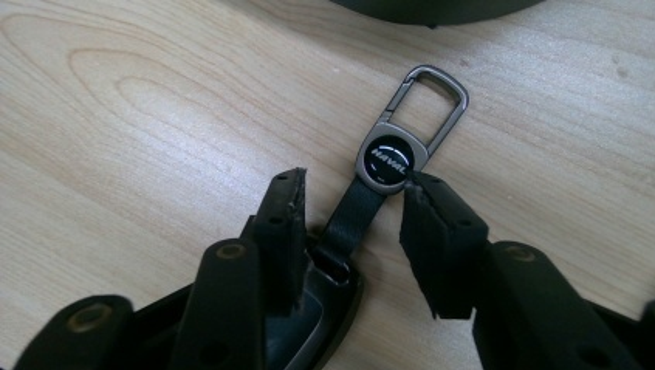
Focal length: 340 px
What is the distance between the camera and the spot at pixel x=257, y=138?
Approx. 4.7 in
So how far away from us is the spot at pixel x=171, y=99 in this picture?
Approx. 4.8 in
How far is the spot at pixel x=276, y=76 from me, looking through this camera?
Approx. 4.6 in
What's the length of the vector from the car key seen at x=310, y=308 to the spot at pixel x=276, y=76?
Approx. 3.0 in
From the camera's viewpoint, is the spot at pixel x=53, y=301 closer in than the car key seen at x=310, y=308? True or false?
False
